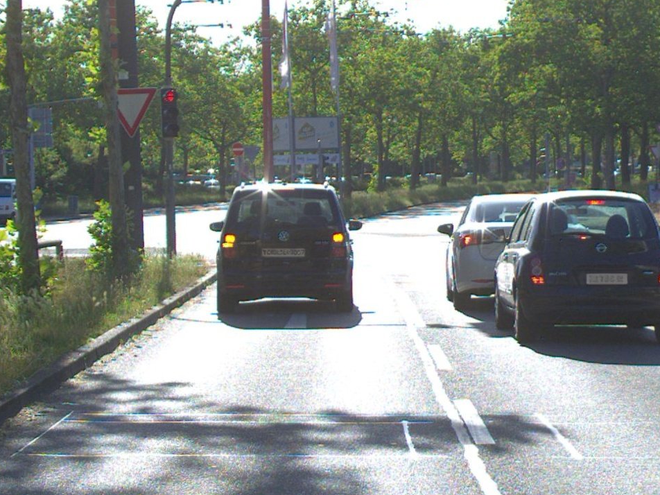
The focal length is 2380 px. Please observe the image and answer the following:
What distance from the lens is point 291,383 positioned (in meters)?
18.9

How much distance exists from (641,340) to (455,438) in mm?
9648

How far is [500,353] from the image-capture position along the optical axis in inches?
910

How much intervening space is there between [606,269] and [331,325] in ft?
15.4

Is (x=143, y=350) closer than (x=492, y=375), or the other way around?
(x=492, y=375)

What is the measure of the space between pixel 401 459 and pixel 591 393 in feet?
15.4

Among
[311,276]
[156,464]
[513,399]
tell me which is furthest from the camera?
[311,276]

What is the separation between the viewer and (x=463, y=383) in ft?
62.4

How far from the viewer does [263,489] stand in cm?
1252

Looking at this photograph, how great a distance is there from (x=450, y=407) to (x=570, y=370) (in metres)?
3.66

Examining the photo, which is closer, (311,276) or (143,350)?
(143,350)

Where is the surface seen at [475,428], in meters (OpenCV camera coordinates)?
(0.96, 1.18, 15.64)

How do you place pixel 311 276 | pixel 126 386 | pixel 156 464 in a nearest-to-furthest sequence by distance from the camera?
1. pixel 156 464
2. pixel 126 386
3. pixel 311 276

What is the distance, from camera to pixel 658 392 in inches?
722

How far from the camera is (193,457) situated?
13928mm

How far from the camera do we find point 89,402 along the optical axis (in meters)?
17.4

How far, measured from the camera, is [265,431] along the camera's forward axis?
15356 mm

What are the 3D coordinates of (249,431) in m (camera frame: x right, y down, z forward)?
(-0.52, 1.18, 15.35)

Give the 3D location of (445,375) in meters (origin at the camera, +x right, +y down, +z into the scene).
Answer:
(0.96, 1.06, 19.73)

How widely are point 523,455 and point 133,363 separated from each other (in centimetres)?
772

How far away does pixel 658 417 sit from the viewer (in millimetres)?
16404

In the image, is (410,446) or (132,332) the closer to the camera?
(410,446)

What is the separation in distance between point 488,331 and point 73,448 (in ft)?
41.1
